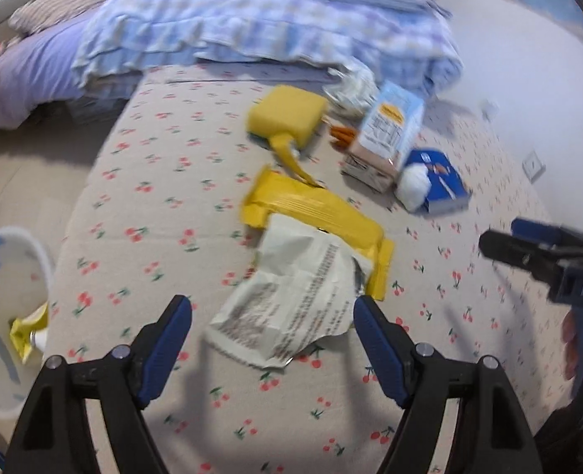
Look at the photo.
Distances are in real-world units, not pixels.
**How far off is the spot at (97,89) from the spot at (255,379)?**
22.5 inches

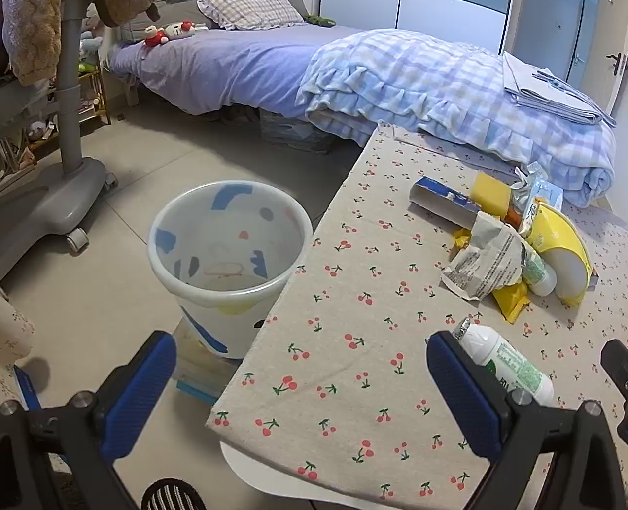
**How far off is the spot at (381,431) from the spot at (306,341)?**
3.7 inches

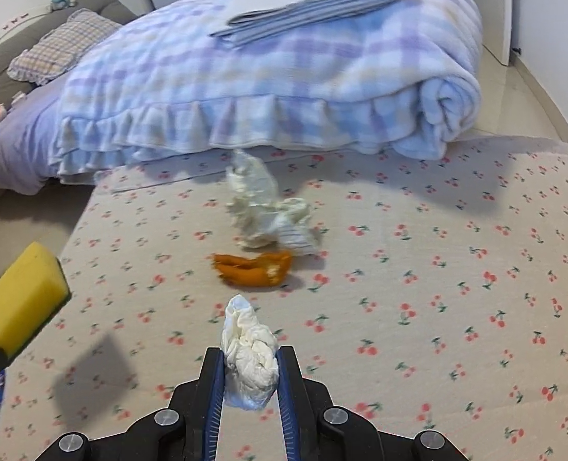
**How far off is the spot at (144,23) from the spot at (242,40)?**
10.6 inches

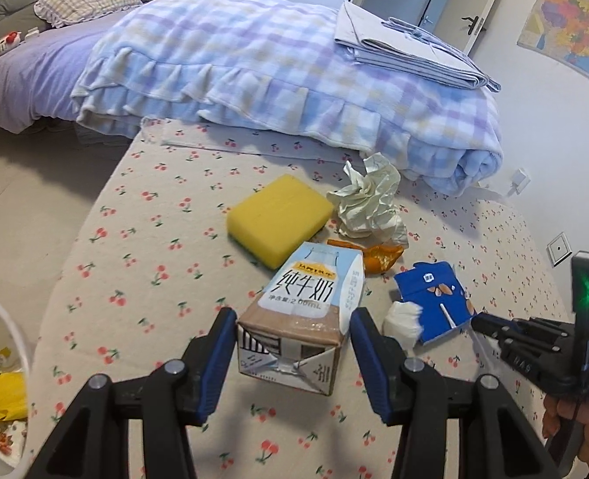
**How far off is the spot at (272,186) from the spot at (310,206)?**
1.6 inches

